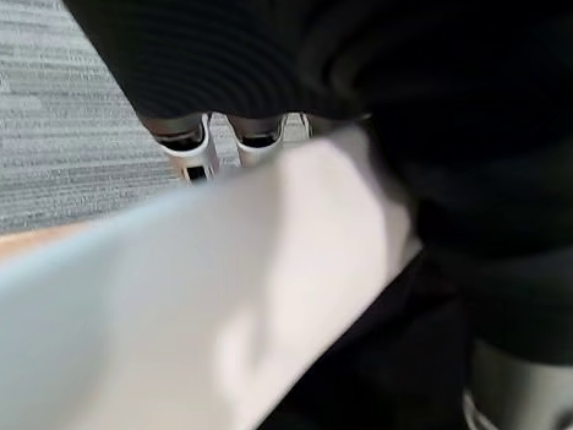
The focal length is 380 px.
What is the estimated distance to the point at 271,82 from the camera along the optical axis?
78 mm

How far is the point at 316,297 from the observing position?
76mm

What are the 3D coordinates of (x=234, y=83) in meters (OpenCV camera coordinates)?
(-0.010, -0.025, 0.081)

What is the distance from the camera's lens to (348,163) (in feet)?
0.252

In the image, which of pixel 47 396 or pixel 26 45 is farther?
pixel 26 45

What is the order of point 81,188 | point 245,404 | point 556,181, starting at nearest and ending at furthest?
point 556,181, point 245,404, point 81,188

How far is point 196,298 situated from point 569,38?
0.235 ft

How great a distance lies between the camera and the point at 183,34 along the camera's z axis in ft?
0.231

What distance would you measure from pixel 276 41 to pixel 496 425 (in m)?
0.084

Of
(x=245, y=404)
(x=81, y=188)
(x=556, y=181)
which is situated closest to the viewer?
(x=556, y=181)

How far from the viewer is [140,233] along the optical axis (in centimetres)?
7.4

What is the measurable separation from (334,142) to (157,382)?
5.8cm

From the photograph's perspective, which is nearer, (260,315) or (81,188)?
(260,315)

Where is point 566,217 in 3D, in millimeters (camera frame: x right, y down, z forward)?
(37, 0, 49)

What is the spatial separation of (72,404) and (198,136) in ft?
0.273

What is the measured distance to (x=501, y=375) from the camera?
0.068m

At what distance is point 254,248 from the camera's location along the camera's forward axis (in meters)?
0.082

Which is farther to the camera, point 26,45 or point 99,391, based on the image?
point 26,45

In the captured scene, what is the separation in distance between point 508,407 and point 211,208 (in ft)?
0.236

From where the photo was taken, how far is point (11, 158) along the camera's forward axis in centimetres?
53.3

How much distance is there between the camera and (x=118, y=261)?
0.072 m

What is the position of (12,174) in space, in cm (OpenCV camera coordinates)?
(-35.5, -5.0, 52.6)

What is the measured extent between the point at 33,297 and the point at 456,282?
74mm
